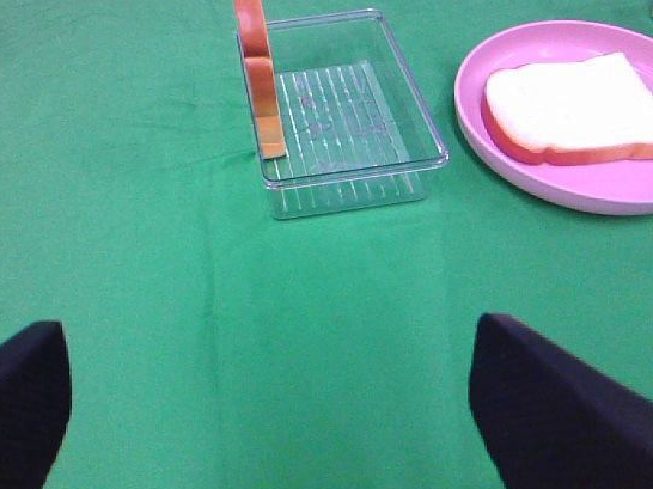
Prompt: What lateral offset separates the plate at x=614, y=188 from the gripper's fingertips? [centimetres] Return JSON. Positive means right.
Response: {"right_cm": 26.2}

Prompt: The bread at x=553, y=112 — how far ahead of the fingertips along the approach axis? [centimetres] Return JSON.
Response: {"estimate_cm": 35.6}

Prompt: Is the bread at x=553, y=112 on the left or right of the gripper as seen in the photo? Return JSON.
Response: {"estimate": "right"}

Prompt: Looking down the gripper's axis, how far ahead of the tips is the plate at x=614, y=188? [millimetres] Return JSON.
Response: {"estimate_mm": 313}

